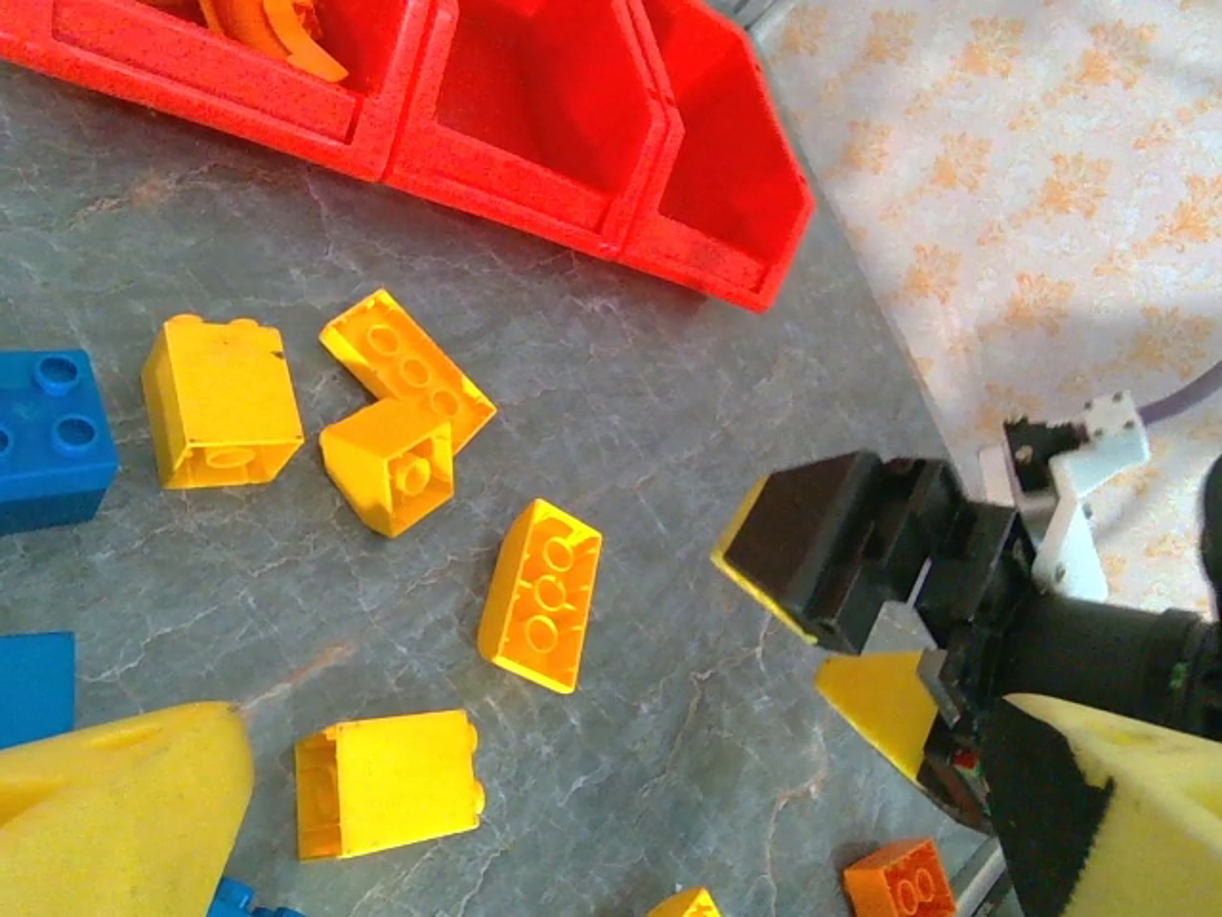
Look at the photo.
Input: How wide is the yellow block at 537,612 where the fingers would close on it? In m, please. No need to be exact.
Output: approximately 0.04 m
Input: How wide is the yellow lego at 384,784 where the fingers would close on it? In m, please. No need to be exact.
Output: approximately 0.03 m
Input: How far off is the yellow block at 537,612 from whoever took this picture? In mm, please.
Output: approximately 261 mm
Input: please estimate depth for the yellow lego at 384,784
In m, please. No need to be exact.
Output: approximately 0.19 m
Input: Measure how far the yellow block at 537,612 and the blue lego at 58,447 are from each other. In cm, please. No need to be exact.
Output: approximately 15 cm
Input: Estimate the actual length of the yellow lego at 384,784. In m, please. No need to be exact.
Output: approximately 0.05 m
